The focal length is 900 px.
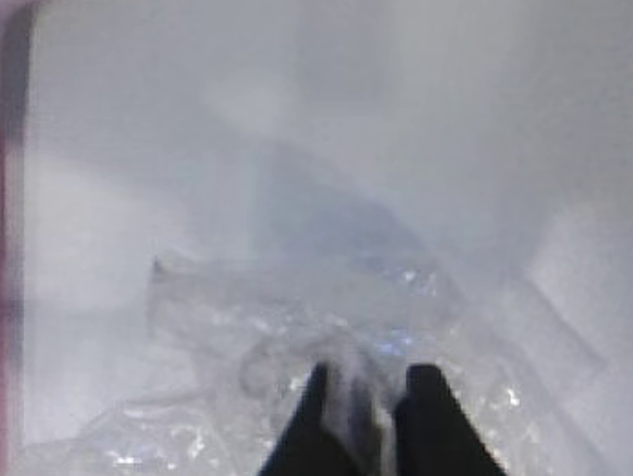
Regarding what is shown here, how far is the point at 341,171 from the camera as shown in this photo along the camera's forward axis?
0.135 meters

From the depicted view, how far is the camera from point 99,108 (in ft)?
0.442

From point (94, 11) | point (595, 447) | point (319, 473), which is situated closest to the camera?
point (319, 473)

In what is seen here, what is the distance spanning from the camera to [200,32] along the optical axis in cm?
12.9

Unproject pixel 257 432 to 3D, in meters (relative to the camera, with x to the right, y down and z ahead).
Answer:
(-0.009, 0.031, 0.146)

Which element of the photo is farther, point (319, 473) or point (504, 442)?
point (504, 442)

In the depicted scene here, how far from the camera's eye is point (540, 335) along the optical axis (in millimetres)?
143

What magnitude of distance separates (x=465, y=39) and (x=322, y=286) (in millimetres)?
43

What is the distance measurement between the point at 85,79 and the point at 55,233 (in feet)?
0.083

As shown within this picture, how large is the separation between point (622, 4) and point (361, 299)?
58mm

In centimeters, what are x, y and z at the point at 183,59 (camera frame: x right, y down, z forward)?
(-1.9, -2.6, 13.1)

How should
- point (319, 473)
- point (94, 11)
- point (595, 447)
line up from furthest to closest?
point (595, 447) → point (94, 11) → point (319, 473)

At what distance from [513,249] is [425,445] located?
52 mm

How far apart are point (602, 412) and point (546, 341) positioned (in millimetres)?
17

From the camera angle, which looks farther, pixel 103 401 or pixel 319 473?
pixel 103 401

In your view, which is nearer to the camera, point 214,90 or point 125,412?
point 214,90

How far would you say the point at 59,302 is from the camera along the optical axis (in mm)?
147

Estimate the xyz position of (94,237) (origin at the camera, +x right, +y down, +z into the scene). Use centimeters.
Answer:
(-3.4, 0.0, 14.3)

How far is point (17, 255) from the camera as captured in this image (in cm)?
14.5

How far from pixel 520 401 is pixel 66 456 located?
77 mm

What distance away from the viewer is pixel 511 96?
0.129 m

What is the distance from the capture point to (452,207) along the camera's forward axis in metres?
0.136

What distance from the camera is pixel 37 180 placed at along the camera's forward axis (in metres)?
0.140
